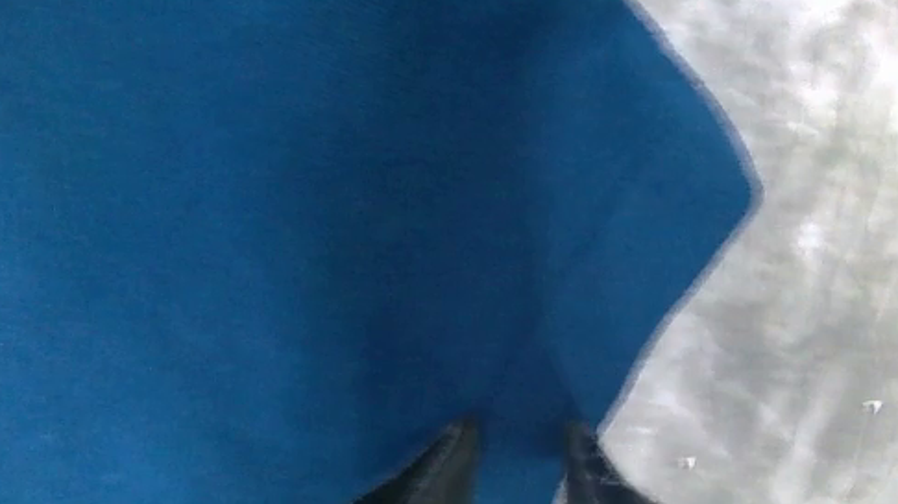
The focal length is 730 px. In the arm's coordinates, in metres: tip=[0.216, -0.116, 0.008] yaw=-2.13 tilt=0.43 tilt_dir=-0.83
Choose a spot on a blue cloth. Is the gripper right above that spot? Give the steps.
Blue cloth: pixel (326, 180)
Going straight down, the gripper lands at: (513, 430)
Gap right in the picture ≈ -0.030 m
Gap up in the picture ≈ 0.054 m
Picture right, in the arm's axes = (cos(yaw), sin(yaw)) = (cos(-2.13), sin(-2.13)) = (-0.531, -0.848)
Picture up, in the arm's axes = (-sin(yaw), cos(yaw)) = (0.848, -0.531)
Move = gap right · picture right + gap up · picture up = -0.030 · (-0.531, -0.848) + 0.054 · (0.848, -0.531) = (0.062, -0.003) m
Target = tip + move = (0.216, -0.116) + (0.062, -0.003) = (0.278, -0.119) m
Distance to move = √(0.062² + (-0.003)²) = 0.062 m
Lined up (within 0.02 m)? 0.062 ≥ 0.02, so no
